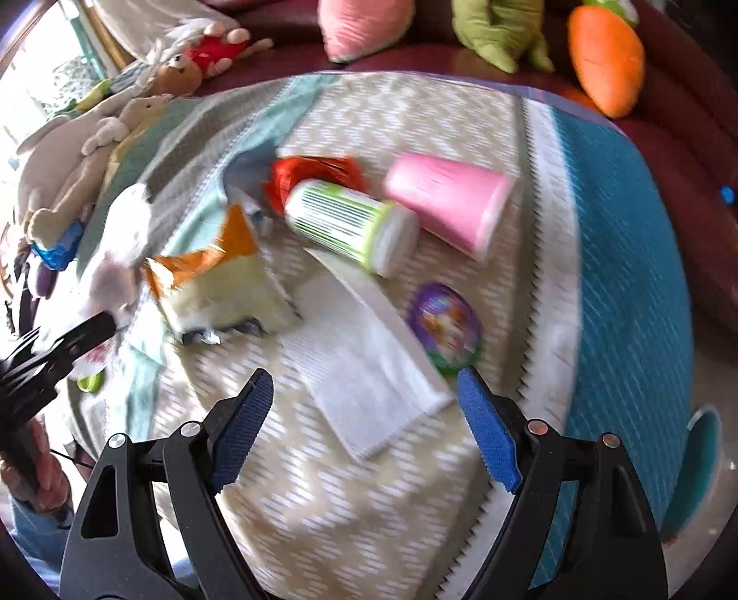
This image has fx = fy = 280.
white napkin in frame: Yes
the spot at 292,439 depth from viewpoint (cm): 18
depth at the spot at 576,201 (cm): 22
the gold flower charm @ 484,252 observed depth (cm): Not in this picture
